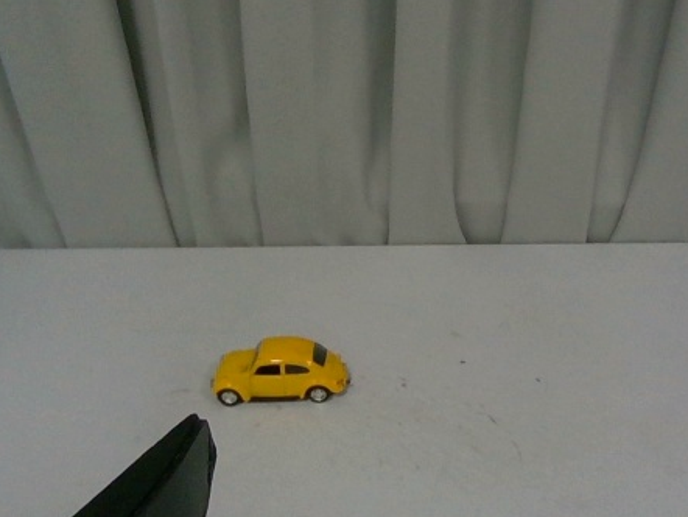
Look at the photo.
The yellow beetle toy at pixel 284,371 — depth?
Around 46.6 centimeters.
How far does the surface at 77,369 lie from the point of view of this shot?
It's roughly 55.8 centimeters from the lens.
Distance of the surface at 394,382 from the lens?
About 51.5 centimeters from the camera.
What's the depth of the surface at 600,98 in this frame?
Approximately 57.2 centimeters.
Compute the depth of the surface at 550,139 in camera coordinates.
Roughly 59.3 centimeters from the viewpoint.
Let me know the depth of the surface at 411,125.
The depth is 59.1 centimeters.
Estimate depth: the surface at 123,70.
Around 58.7 centimeters.
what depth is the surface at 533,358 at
Somewhere near 53.5 centimeters.
